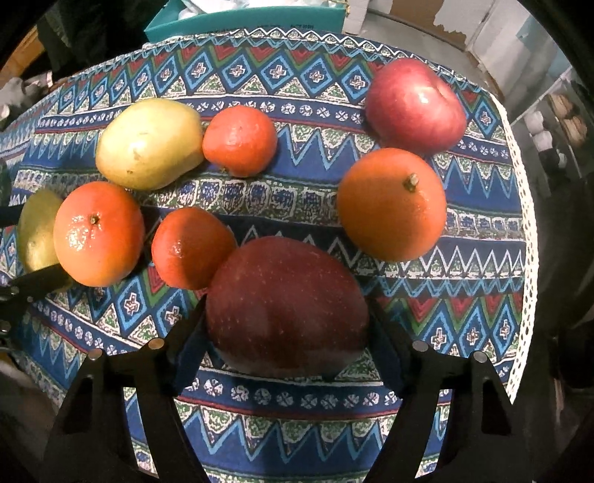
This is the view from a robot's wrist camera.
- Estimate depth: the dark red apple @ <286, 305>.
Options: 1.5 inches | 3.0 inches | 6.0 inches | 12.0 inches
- 3.0 inches
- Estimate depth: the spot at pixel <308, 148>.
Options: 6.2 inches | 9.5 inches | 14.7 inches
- 6.2 inches
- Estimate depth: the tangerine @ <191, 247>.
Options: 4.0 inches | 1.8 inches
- 4.0 inches
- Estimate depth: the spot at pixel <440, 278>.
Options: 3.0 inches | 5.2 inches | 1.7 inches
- 5.2 inches
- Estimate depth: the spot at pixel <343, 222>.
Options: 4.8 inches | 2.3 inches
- 4.8 inches
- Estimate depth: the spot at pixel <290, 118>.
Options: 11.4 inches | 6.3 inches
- 6.3 inches
